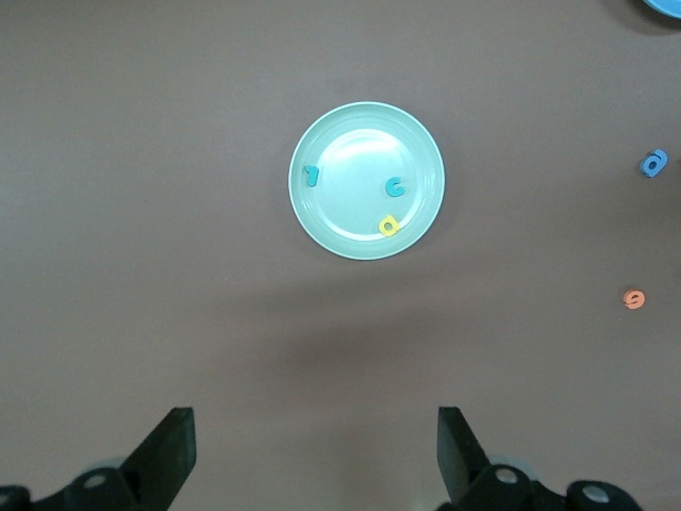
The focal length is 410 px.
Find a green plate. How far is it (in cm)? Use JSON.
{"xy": [347, 218], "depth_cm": 54.9}
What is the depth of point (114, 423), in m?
0.604
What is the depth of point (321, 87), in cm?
52.7
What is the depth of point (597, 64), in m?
0.523
